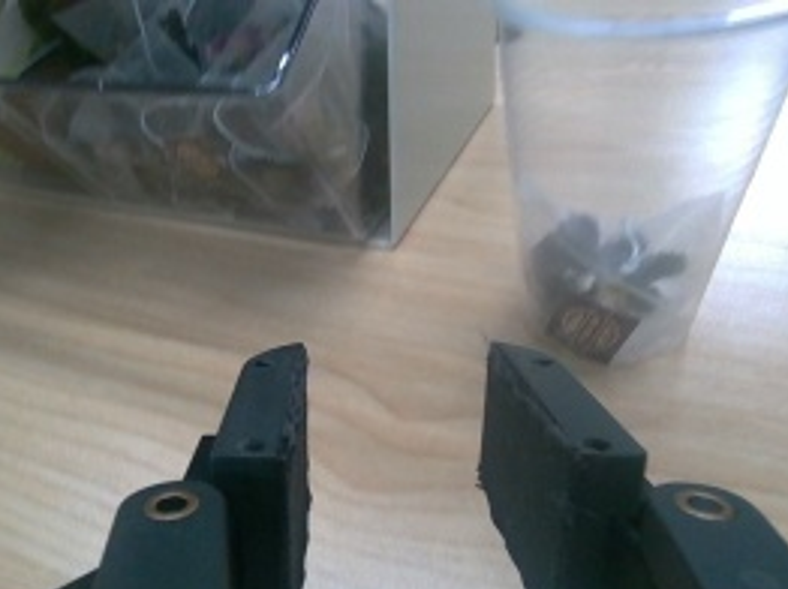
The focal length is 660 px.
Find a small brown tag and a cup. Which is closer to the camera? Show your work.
Small brown tag: pixel (594, 329), depth: about 17.9 cm
Cup: pixel (645, 82), depth: about 12.3 cm
Compare the depths: 12.3 < 17.9
Closer to the camera: cup
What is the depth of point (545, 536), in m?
0.08
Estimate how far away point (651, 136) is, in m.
0.13
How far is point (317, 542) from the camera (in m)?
0.16
